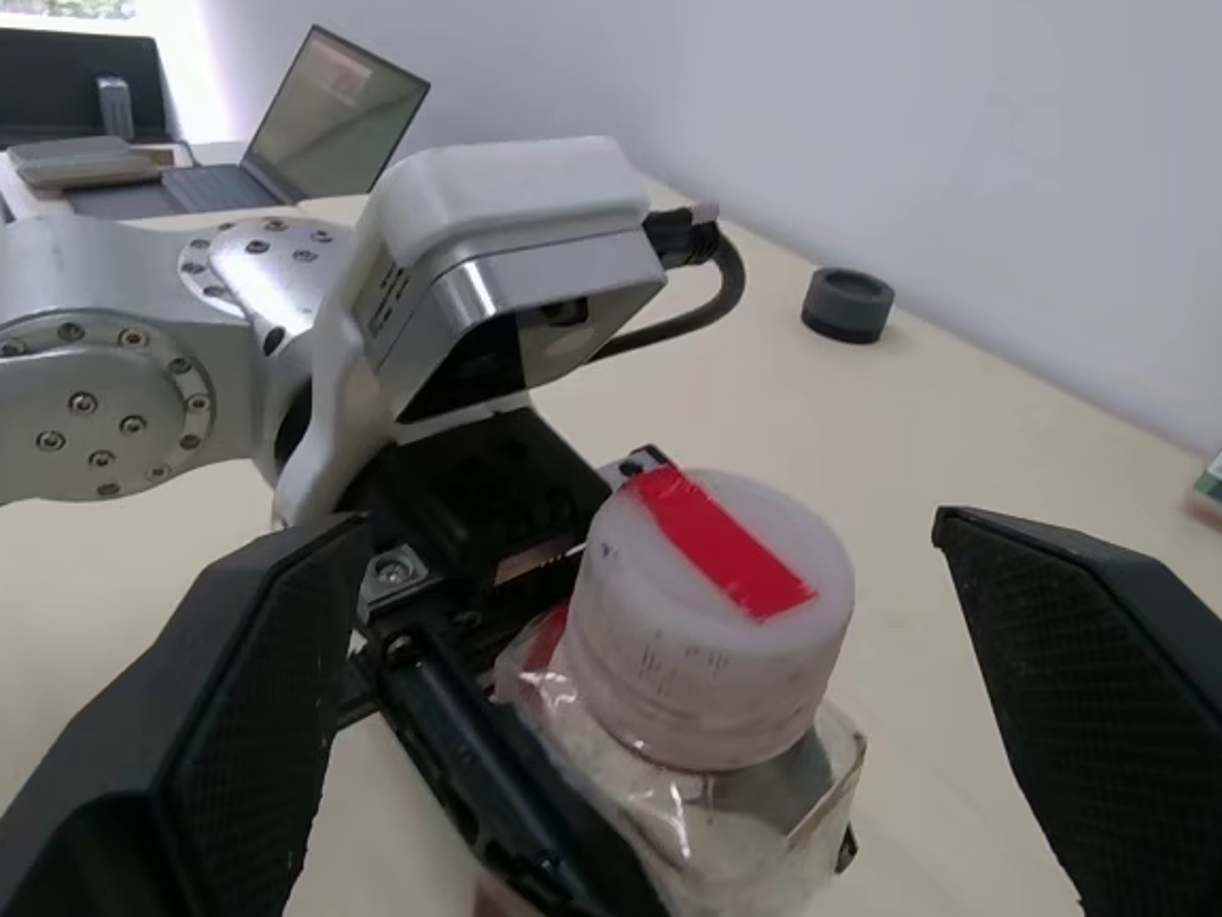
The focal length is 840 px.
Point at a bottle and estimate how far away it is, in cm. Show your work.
Location: (671, 690)
Opposite edges: (598, 809), (845, 625)
Span in pixels = √((845 - 598)² + (809 - 625)²) = 308 px
True span ≈ 4.6 cm
Depth = focal length · true span / span in pixels = 840 · 4.6 / 308 = 12.5 cm
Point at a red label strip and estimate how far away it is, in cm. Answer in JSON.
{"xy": [703, 531], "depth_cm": 13.1}
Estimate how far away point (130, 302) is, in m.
0.191
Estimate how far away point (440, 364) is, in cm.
12.8
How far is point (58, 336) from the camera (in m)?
0.183
